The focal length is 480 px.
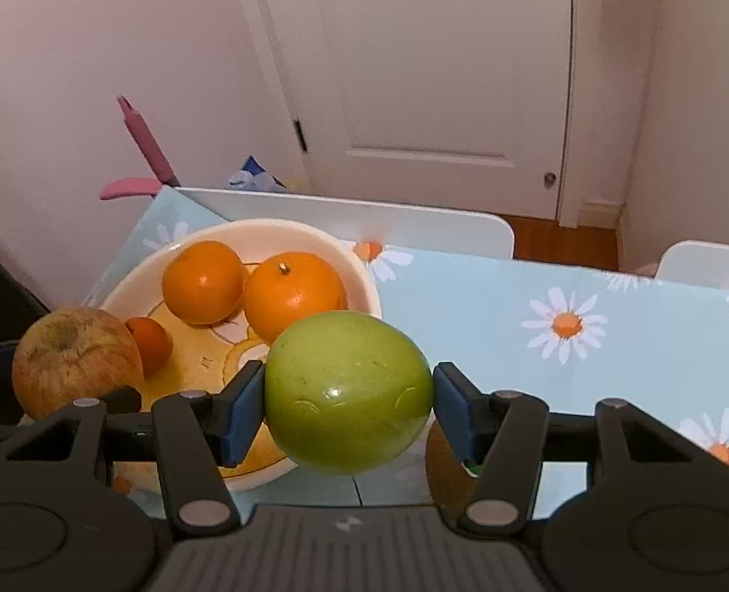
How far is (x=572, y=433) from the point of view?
0.296 ft

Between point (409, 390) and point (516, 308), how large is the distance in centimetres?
19.9

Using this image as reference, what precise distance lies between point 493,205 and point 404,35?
584mm

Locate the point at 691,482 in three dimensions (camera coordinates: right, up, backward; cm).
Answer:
(4.9, -2.9, -5.8)

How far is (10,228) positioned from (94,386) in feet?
2.201

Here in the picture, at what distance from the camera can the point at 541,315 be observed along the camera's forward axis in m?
0.301

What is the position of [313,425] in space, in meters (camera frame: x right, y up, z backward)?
(-0.013, -0.034, -0.124)

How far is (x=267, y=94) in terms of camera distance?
132.2 cm

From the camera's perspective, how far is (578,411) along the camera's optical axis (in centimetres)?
25.6

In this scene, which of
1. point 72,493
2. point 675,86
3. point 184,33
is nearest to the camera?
point 72,493

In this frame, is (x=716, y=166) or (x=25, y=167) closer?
(x=716, y=166)

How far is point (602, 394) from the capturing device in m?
0.259

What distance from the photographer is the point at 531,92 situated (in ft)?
3.590

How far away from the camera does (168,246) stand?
0.347m

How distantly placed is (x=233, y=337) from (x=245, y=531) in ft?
0.902

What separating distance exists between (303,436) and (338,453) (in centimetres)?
1.1

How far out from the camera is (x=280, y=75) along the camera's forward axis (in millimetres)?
1277

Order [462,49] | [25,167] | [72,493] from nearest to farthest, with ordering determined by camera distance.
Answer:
[72,493] → [25,167] → [462,49]

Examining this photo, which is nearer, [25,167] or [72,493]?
[72,493]

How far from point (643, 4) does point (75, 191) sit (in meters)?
1.249

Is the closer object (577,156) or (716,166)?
(716,166)

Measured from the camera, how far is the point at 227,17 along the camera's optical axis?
1.076 m

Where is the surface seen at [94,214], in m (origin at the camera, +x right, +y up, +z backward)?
(-0.522, 0.149, -0.837)
